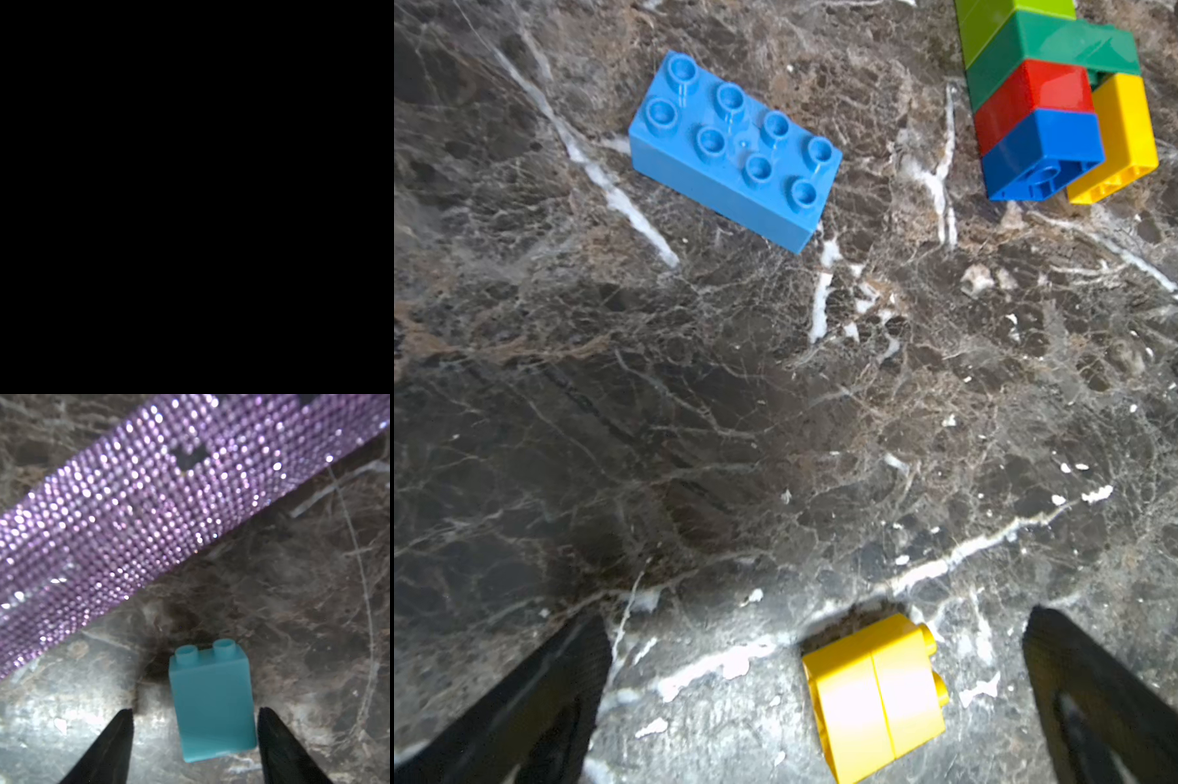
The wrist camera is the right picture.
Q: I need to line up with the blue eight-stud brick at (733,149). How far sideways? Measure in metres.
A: 0.025 left
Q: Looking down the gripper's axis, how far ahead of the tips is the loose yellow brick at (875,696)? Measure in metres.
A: 0.019
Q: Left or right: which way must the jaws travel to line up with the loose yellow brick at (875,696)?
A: right
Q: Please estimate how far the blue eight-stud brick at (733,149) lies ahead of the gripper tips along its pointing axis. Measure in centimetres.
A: 9.7
